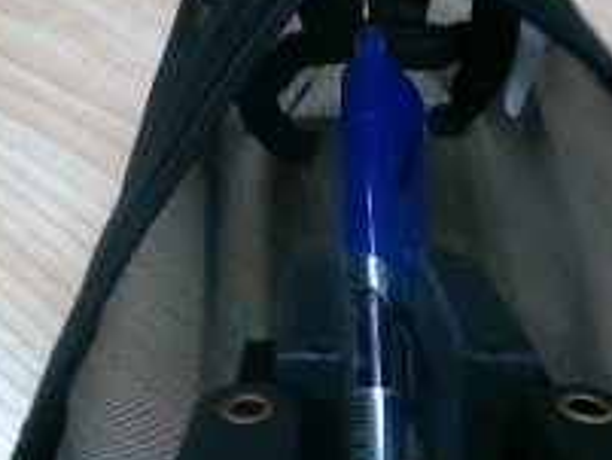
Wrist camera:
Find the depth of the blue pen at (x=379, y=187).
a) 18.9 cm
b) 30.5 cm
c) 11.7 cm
c) 11.7 cm
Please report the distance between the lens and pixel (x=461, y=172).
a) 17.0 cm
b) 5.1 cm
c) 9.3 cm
a) 17.0 cm
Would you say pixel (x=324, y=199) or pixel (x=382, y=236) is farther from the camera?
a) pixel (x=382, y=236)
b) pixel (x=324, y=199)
b) pixel (x=324, y=199)
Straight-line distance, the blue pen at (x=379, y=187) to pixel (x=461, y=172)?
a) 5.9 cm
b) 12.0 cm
a) 5.9 cm
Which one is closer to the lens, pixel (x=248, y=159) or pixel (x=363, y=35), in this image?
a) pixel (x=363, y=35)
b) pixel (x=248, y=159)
a) pixel (x=363, y=35)
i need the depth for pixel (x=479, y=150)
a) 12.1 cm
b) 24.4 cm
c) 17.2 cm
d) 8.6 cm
c) 17.2 cm
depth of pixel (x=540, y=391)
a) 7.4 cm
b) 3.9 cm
a) 7.4 cm
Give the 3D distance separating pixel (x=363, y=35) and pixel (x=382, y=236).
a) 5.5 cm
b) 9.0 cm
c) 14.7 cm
a) 5.5 cm
